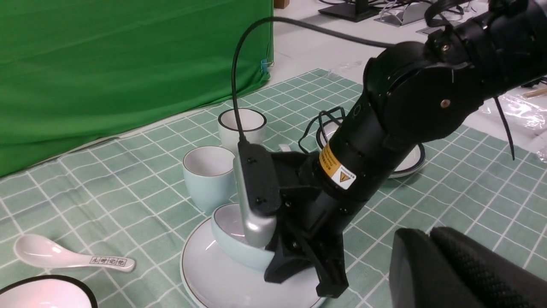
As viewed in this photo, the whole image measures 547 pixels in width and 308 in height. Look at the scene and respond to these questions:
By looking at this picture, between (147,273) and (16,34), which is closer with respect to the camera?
(147,273)

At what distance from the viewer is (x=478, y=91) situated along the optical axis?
260mm

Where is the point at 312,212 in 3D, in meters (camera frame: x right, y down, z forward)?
(0.032, 0.046, 0.328)

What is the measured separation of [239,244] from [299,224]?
0.093 meters

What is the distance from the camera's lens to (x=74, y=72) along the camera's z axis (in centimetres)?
59.5

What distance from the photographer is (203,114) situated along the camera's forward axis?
30.19 inches

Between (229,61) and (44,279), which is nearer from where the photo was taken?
(44,279)

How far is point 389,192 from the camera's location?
2.000ft

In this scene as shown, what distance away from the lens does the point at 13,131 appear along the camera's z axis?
22.17 inches

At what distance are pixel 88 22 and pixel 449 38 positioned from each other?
1.714 feet

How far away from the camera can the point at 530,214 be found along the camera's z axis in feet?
1.928

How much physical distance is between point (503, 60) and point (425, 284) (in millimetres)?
220

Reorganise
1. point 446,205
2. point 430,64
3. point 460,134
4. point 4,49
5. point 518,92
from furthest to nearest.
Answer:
point 518,92 → point 460,134 → point 446,205 → point 4,49 → point 430,64

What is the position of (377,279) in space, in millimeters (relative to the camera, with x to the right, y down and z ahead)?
(124, 146, 467)

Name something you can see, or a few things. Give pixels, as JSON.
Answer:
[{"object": "shallow bowl", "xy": [233, 244]}]

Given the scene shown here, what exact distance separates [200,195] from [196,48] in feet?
1.136

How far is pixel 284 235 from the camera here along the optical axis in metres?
0.349

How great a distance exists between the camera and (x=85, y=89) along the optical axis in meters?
0.617
